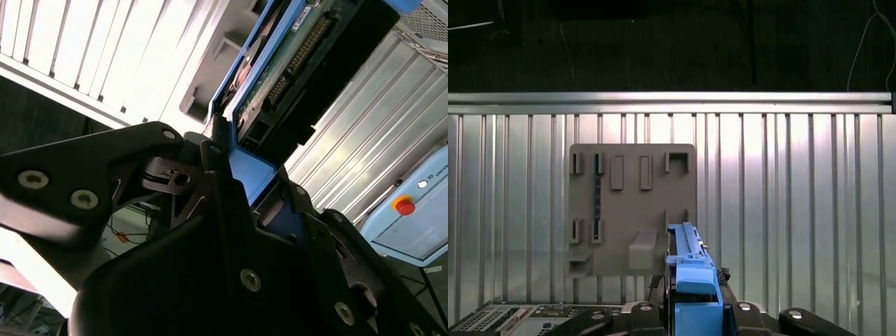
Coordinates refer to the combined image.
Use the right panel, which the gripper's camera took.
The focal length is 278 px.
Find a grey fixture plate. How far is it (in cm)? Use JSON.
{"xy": [634, 209], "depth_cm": 45.1}
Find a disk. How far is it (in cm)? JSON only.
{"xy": [689, 270], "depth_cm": 13.1}
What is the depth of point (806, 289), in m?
0.463
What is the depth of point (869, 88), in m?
1.301
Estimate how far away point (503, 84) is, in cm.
128.0
